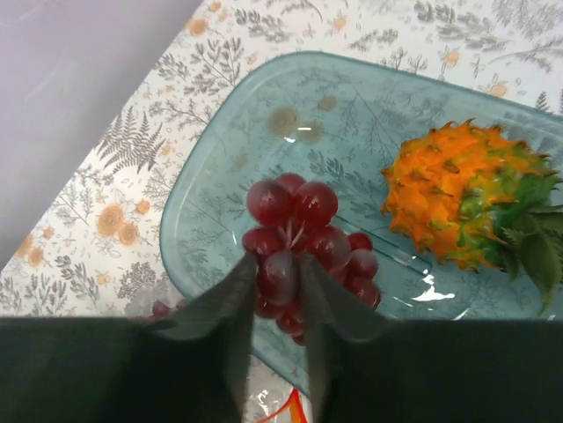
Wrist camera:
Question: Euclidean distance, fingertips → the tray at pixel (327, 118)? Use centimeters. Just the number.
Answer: 27.0

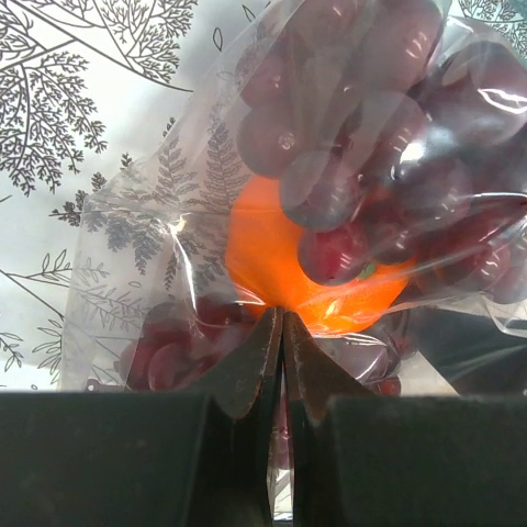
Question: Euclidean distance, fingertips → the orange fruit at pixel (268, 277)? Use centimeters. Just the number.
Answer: 1.7

